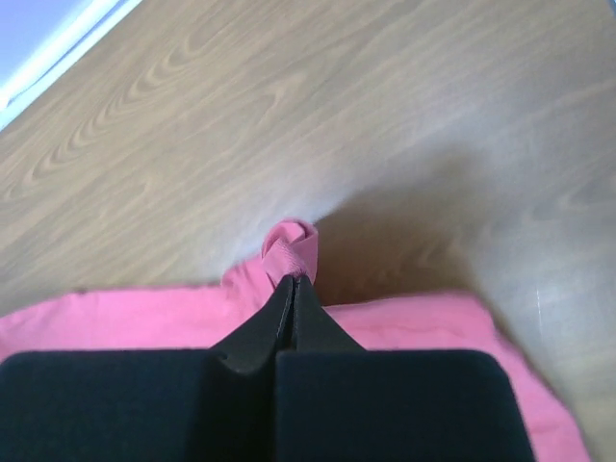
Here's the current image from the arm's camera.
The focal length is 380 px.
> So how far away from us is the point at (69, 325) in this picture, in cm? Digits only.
41.2
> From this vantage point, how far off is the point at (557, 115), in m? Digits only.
0.230
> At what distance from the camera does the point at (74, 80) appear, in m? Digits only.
0.361
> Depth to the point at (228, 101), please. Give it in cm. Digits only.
30.6
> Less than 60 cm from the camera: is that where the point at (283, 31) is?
yes
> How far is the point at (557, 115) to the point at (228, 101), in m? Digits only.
0.234
